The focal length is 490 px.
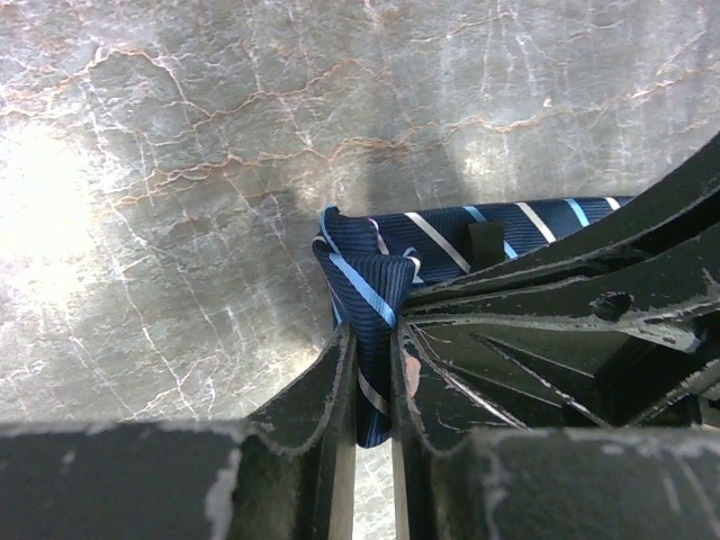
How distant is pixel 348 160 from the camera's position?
0.562 feet

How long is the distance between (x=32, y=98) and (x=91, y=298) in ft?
0.191

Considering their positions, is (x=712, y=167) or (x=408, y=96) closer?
(x=712, y=167)

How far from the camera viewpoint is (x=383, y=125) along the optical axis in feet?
0.568

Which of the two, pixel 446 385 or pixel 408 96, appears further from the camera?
pixel 408 96

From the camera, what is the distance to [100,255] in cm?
14.9

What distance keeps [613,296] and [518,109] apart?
0.102m

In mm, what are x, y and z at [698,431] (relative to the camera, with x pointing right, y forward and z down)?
(24, 33, 12)

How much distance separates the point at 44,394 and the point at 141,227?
0.196ft

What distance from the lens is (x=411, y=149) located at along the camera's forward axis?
0.179 meters

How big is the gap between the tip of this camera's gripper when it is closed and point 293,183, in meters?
0.058

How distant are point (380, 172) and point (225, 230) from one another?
2.30 inches

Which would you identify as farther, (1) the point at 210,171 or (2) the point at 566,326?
(1) the point at 210,171

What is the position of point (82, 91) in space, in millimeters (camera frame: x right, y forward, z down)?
(-77, 138, -50)

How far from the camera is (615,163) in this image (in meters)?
0.220

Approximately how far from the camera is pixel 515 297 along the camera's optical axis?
0.456ft

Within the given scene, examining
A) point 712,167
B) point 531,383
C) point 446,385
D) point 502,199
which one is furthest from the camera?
point 502,199

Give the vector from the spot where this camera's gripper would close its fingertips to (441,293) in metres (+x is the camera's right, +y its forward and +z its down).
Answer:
(0.022, 0.009, -0.011)

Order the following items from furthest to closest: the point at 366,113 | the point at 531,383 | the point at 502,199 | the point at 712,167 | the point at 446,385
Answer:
the point at 502,199 → the point at 366,113 → the point at 531,383 → the point at 712,167 → the point at 446,385

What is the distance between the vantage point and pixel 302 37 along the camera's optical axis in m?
0.156

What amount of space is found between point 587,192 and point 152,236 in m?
0.183

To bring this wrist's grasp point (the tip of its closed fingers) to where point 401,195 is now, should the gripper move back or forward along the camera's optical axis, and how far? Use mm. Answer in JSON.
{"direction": "forward", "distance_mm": 34}

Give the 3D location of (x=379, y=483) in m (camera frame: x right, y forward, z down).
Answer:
(0.009, 0.212, 0.093)

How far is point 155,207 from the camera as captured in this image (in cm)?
15.2

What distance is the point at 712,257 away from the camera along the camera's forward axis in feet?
0.333

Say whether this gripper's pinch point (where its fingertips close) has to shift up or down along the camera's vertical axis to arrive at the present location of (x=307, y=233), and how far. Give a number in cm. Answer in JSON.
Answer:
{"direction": "up", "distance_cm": 3.2}
